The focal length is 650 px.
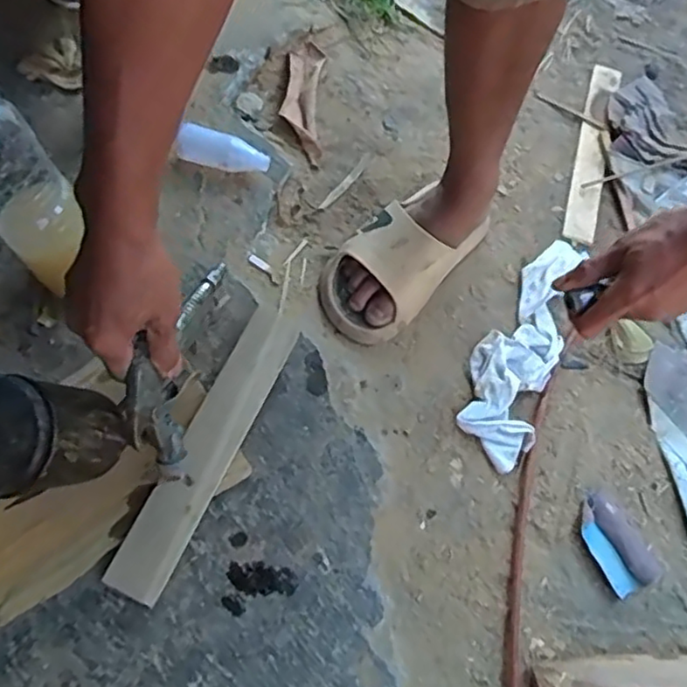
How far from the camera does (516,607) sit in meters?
0.633

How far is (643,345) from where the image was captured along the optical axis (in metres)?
0.773

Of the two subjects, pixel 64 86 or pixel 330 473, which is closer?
pixel 330 473

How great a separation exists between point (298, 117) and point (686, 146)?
1.782 feet

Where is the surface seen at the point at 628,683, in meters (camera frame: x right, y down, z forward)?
(0.257, 0.308, 0.587)

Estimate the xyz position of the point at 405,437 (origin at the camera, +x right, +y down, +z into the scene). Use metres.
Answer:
(0.065, 0.098, 0.679)

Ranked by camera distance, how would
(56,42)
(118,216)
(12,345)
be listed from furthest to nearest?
(56,42) → (12,345) → (118,216)

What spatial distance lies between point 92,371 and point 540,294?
20.06 inches

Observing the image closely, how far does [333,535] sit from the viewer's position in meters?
0.594

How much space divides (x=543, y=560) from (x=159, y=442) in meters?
0.399

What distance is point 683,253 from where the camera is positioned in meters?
0.500

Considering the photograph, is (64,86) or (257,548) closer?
(257,548)

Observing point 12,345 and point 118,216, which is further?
point 12,345

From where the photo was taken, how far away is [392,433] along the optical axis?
67.0 centimetres

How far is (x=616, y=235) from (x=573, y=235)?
6.3cm

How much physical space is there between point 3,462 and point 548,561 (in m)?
0.510

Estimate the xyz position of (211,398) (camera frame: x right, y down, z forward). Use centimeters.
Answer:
(-12.4, 5.1, 61.1)

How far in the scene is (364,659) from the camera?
1.813 feet

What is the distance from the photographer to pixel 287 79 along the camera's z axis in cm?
85.2

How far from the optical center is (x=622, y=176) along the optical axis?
869 mm

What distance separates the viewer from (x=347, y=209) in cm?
79.5

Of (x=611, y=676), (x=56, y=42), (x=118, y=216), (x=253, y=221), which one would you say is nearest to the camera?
(x=118, y=216)

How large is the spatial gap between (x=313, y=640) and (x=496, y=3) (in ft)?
1.778
